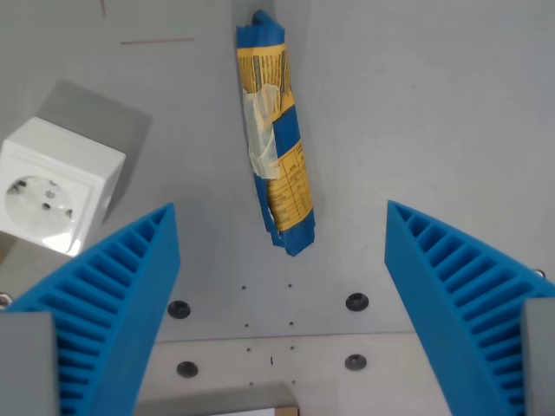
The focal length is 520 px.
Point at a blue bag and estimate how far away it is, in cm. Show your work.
Pixel: (276, 139)
Edges: (247, 138), (298, 129)
Span in pixels = √((298 − 247)² + (138 − 129)²) = 52 px
Actual span ≈ 3.4 cm
Distance = focal length × actual span / span in pixels = 520 × 3.4 / 52 = 34.0 cm
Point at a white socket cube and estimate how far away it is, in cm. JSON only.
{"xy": [54, 182], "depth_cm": 31.7}
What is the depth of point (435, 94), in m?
0.342
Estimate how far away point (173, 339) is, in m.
0.426
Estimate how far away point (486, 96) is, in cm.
34.3
